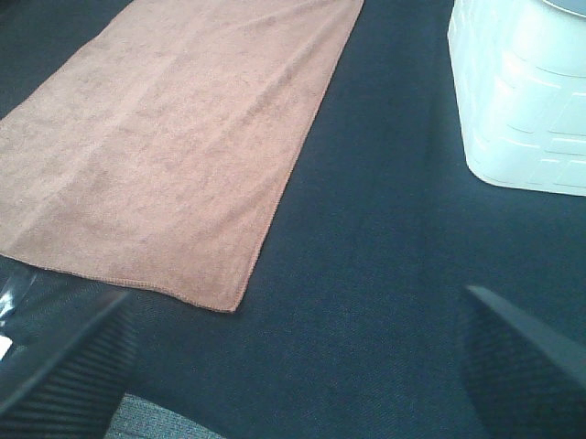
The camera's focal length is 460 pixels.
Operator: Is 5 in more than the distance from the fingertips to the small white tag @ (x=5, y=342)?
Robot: nope
